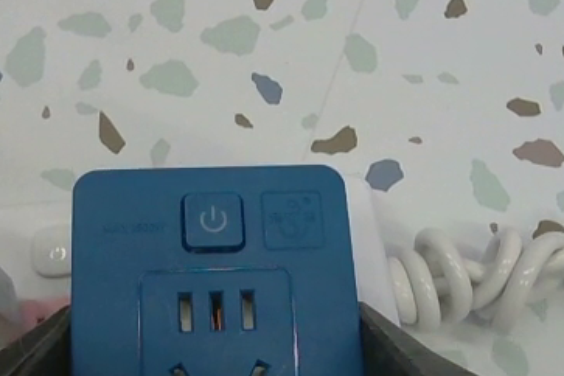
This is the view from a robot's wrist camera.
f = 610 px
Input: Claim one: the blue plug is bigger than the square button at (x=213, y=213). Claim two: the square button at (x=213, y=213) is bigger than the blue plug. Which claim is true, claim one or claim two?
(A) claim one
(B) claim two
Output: A
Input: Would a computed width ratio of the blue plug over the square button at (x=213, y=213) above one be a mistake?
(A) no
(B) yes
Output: A
